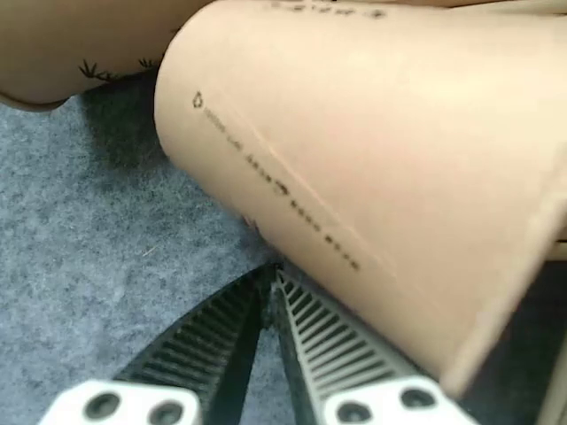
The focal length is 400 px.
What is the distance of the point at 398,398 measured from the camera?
73 millimetres

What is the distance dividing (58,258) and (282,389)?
0.101 m

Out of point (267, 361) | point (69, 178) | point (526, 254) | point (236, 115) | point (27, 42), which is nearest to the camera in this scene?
point (526, 254)

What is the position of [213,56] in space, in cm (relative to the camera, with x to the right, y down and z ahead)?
(-1.5, -3.5, 8.9)

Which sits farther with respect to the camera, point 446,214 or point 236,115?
point 236,115

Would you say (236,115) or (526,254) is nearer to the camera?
(526,254)

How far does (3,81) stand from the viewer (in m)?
0.120

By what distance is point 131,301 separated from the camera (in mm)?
151

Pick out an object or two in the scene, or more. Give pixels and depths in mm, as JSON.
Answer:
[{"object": "cup", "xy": [372, 159], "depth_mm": 72}]

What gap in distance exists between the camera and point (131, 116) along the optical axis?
0.521 feet

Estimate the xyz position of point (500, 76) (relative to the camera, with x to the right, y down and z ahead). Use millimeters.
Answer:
(35, -22, 64)

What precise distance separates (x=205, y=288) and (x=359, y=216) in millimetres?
86

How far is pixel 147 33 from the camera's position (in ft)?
0.376

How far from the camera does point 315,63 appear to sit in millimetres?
80

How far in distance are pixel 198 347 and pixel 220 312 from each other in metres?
0.014

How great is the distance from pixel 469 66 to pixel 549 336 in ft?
0.310

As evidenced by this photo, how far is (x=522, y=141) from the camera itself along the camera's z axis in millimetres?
60

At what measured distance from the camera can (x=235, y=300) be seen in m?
0.114
